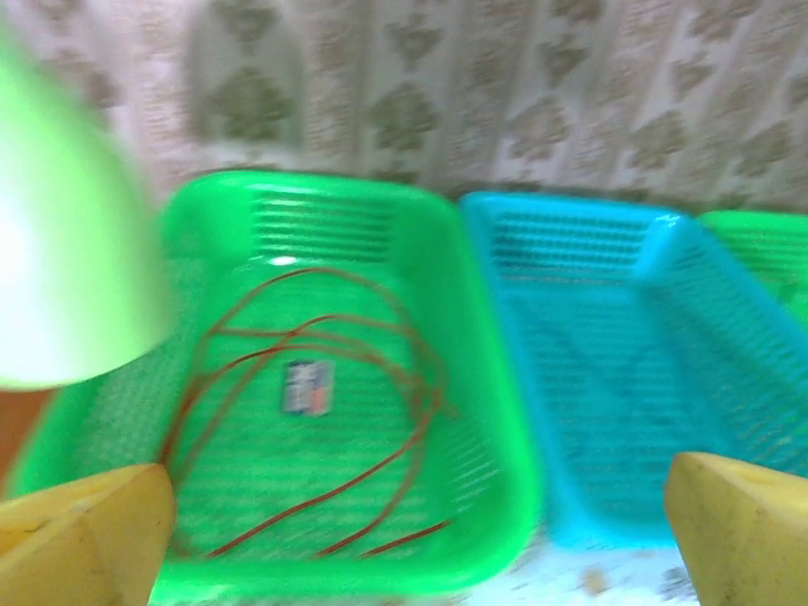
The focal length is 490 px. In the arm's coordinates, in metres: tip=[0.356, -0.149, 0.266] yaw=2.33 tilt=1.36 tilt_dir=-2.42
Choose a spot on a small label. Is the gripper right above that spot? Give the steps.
Small label: pixel (306, 385)
Going straight down, the gripper lands: below the picture
Error right in the picture ≈ -0.053 m
Error up in the picture ≈ 0.226 m
Picture right, in the arm's axes = (cos(yaw), sin(yaw)) = (cos(2.33), sin(2.33)) = (-0.688, 0.725)
Picture up, in the arm's axes = (-sin(yaw), cos(yaw)) = (-0.725, -0.688)
Move = error right · picture right + error up · picture up = -0.053 · (-0.688, 0.725) + 0.226 · (-0.725, -0.688) = (-0.127, -0.194) m
Target = tip + move = (0.356, -0.149) + (-0.127, -0.194) = (0.229, -0.343) m
Length of the move = √((-0.127)² + (-0.194)²) = 0.232 m
Lined up (within 0.02 m)? 0.232 ≥ 0.02, so no
